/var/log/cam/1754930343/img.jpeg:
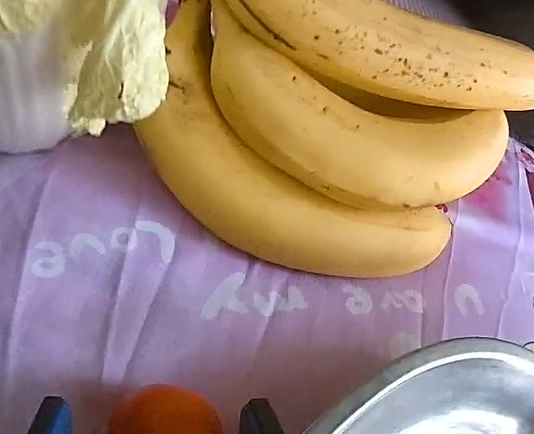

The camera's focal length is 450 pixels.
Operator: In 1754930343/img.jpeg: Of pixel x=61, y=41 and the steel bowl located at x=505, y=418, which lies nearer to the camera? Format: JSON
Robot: {"estimate": "pixel x=61, y=41"}
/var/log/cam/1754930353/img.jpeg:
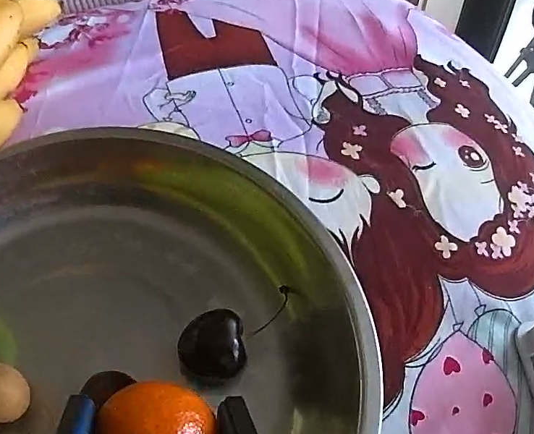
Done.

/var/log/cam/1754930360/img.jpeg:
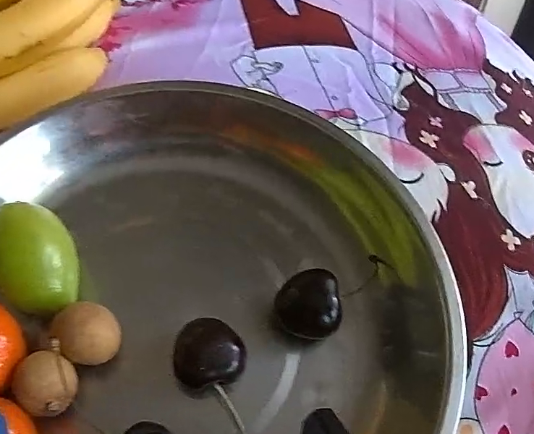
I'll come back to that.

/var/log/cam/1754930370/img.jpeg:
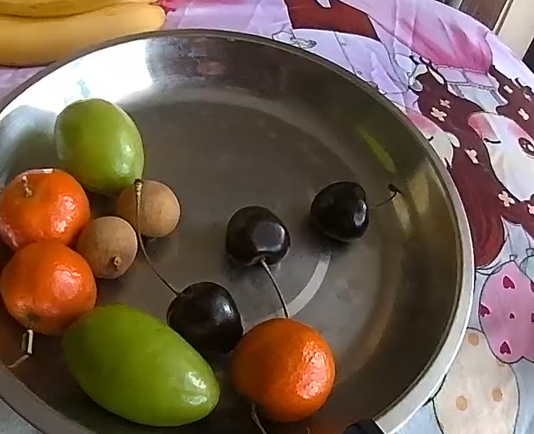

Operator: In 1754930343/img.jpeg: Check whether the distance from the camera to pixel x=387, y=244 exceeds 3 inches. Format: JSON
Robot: {"estimate": true}
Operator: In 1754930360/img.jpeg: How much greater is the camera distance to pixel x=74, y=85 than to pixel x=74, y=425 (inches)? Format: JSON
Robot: {"estimate_in": 4.1}
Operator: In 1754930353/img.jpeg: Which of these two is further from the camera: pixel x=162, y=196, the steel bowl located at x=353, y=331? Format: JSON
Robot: {"estimate": "pixel x=162, y=196"}
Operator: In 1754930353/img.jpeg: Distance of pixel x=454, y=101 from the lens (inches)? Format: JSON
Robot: {"estimate_in": 12.1}
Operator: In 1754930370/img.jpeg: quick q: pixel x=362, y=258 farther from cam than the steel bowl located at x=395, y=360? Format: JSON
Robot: {"estimate": true}
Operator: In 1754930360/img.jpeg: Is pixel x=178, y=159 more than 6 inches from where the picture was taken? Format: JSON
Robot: {"estimate": true}
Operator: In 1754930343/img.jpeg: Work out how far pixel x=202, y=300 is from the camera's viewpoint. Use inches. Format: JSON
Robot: {"estimate_in": 6.5}
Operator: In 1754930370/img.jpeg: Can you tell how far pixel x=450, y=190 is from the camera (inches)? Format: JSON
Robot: {"estimate_in": 8.2}
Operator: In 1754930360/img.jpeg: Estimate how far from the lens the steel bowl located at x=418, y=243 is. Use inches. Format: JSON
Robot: {"estimate_in": 7.2}
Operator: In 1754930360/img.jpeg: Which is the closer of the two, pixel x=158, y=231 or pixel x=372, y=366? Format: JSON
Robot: {"estimate": "pixel x=372, y=366"}
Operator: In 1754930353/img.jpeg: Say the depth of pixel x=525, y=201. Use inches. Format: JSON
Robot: {"estimate_in": 10.0}
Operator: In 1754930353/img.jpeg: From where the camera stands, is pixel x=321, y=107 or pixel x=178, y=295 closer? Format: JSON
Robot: {"estimate": "pixel x=178, y=295"}
